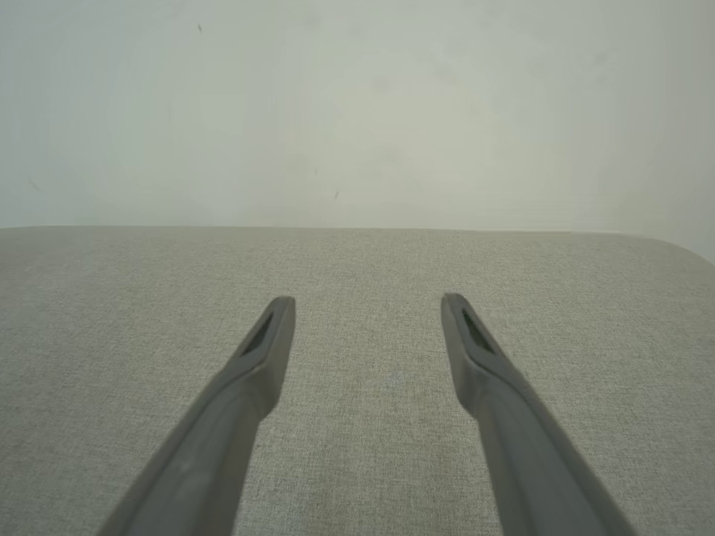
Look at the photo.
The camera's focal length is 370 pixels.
Question: How far is pixel <675, 157> from me, looking through this camera?
Answer: Pixel <675, 157> sits 520 mm from the camera.

Question: Which is closer: pixel <404, 506>, pixel <11, 310>?
Answer: Of pixel <404, 506> and pixel <11, 310>, the lower depth value goes to pixel <404, 506>.

Question: How far do you reckon pixel <11, 310> is from pixel <55, 352>?
Answer: As the crow flies, pixel <11, 310> to pixel <55, 352> is 97 mm.

Question: distance camera pixel <544, 281>
Answer: Pixel <544, 281> appears at a camera distance of 325 mm.

